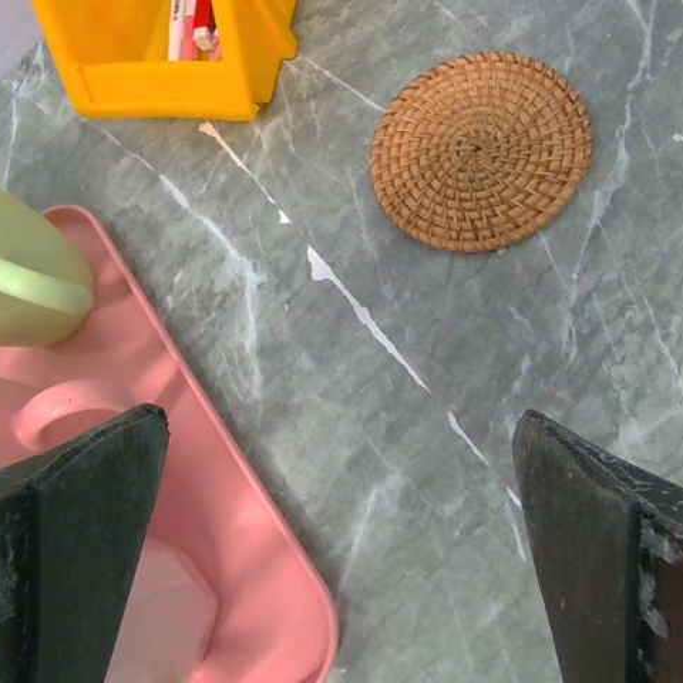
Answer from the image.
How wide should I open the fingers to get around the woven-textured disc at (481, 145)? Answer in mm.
approximately 106 mm
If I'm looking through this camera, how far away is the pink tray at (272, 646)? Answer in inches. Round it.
approximately 11 in
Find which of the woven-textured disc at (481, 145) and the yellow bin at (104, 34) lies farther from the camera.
the yellow bin
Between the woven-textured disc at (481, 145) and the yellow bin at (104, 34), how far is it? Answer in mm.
approximately 231 mm
